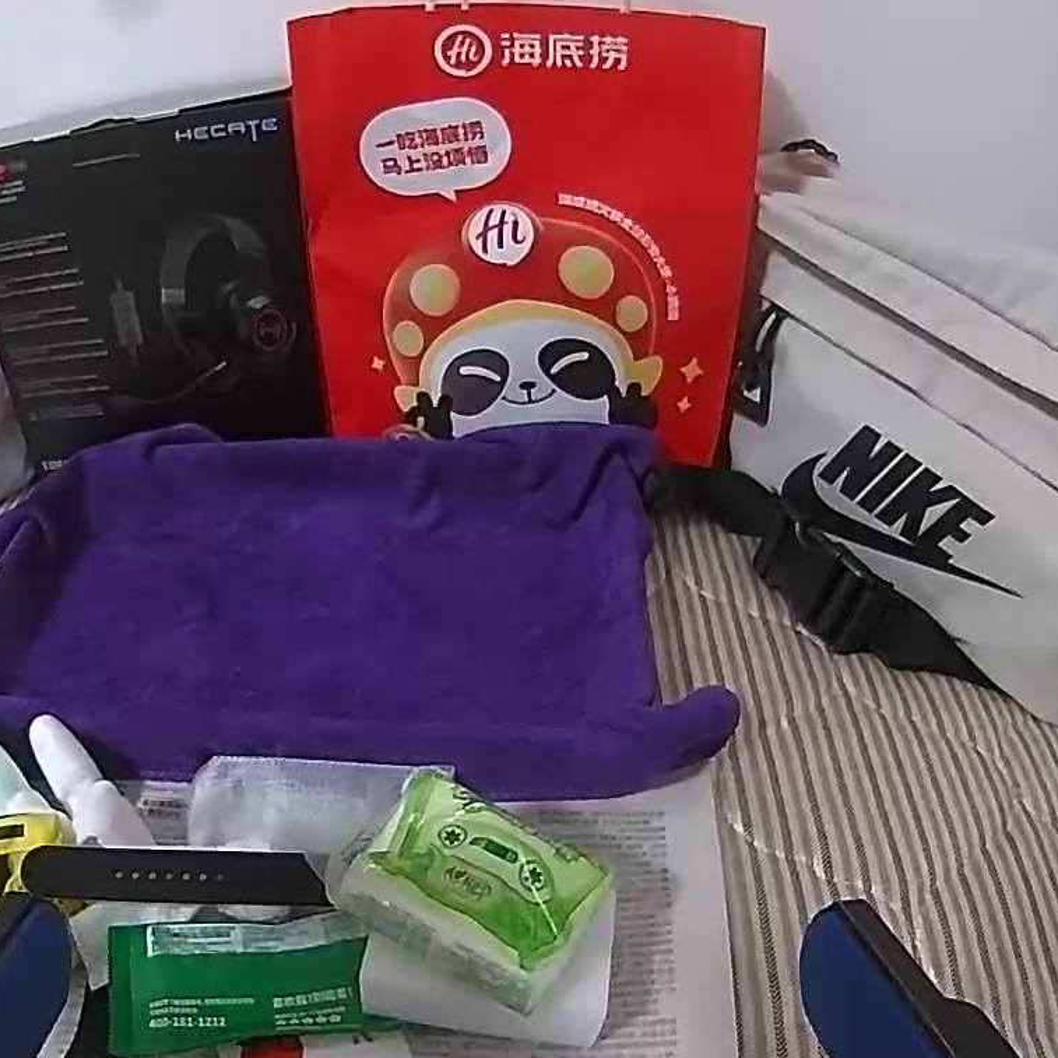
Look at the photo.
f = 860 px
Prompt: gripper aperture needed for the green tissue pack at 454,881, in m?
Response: 0.050

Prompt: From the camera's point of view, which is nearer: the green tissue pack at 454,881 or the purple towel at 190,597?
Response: green tissue pack

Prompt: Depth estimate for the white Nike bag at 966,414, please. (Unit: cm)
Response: 33.0

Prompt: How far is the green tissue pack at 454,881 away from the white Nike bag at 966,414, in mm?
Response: 307

